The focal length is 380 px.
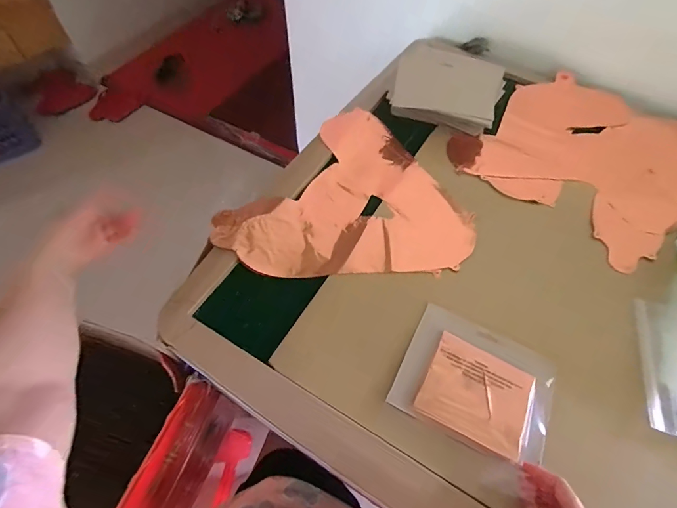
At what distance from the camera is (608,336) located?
531 millimetres

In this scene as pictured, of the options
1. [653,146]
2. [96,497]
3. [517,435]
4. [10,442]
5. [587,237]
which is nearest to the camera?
[10,442]

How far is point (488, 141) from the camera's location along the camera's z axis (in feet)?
2.547

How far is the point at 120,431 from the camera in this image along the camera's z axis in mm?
559

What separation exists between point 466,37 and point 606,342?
828 mm

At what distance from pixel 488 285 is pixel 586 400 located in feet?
0.646

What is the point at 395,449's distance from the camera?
462 millimetres

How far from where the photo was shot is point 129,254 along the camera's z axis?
1.941ft

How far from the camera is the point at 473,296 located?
0.571 meters

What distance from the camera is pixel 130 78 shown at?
106.7 centimetres

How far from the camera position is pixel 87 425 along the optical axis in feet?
1.749

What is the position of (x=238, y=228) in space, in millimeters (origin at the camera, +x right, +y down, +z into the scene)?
(-166, -42, 631)

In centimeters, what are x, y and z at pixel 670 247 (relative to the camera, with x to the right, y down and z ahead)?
(57.3, -1.2, 63.5)

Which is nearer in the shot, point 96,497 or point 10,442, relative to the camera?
point 10,442

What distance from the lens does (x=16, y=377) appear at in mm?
337

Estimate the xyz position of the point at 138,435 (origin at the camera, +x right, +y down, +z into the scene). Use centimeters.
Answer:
(-30.3, 27.6, 57.3)

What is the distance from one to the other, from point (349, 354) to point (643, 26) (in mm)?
872

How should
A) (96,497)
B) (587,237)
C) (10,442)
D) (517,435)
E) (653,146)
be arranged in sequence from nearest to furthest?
(10,442), (517,435), (96,497), (587,237), (653,146)

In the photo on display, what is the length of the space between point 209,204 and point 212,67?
72.1 cm

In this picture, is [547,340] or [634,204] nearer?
[547,340]

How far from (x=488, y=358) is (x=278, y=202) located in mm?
426

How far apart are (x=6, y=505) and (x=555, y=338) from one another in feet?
1.984
